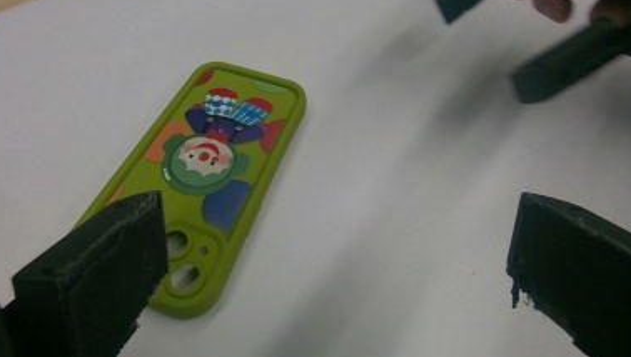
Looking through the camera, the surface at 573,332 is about 0.074 meters away.
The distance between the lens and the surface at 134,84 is 0.237 meters.
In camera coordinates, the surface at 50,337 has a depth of 0.056 meters.
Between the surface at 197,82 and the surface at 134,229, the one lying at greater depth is the surface at 197,82.
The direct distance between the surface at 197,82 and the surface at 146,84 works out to 0.040 meters.
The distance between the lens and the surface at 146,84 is 0.238 meters.
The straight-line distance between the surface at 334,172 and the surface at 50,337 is 0.167 meters.
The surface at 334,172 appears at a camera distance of 0.211 meters.
